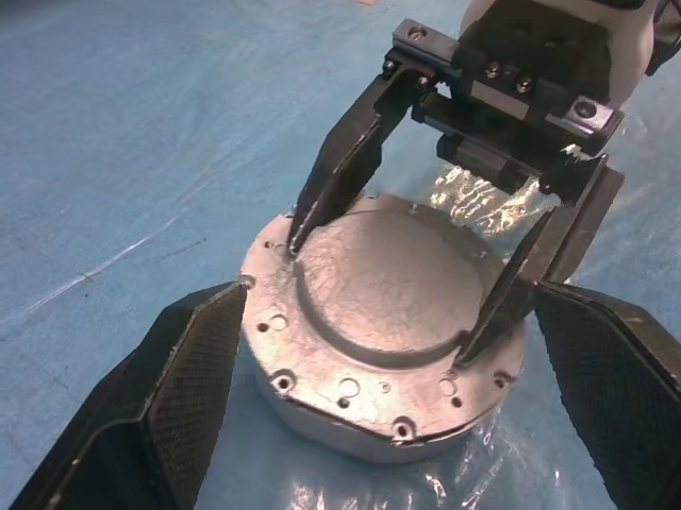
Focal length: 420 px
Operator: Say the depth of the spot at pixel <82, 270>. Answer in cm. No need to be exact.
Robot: The spot at pixel <82, 270> sits about 18 centimeters away.
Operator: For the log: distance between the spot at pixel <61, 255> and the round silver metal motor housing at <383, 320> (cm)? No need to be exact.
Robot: They're about 15 centimeters apart.
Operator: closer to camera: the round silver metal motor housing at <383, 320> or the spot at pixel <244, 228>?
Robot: Going with the round silver metal motor housing at <383, 320>.
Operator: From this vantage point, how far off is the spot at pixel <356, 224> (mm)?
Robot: The spot at pixel <356, 224> sits about 142 millimeters away.
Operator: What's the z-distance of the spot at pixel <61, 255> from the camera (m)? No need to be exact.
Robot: Maybe 0.19 meters.
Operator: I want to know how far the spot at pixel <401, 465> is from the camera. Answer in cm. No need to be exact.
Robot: 14 centimeters, roughly.
